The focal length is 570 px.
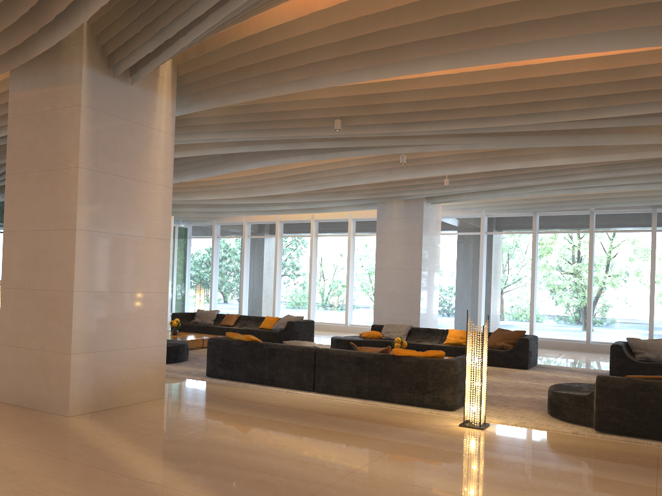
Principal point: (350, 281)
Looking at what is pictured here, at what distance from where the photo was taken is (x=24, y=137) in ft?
20.3

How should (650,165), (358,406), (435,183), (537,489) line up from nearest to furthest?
(537,489) < (358,406) < (650,165) < (435,183)

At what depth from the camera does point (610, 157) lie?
894cm

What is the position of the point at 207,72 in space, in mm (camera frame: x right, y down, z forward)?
(-1653, -2400, 6596)

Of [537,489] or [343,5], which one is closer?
[537,489]

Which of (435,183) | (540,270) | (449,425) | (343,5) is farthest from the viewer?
(540,270)

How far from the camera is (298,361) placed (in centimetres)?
750

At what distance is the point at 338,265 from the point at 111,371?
1214 centimetres

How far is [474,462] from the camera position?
4654 millimetres

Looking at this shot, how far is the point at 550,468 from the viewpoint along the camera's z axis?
4.57m

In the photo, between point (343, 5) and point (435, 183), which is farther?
point (435, 183)

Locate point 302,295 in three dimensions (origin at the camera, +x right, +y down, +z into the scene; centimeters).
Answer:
(-156, 47, 1860)

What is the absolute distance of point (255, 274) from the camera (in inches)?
770

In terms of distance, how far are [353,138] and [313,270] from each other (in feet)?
32.8

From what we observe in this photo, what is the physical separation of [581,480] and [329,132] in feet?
18.1

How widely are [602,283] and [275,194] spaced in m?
8.37

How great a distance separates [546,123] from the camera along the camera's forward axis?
7.38 meters

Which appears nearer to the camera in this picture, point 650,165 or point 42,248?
point 42,248

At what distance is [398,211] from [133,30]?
30.7ft

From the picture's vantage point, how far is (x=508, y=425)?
19.7 feet

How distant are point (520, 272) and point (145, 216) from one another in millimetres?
11151

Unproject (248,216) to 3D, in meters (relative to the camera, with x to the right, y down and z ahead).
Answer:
(-3.48, -2.21, 19.49)

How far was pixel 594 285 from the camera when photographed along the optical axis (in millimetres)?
14388
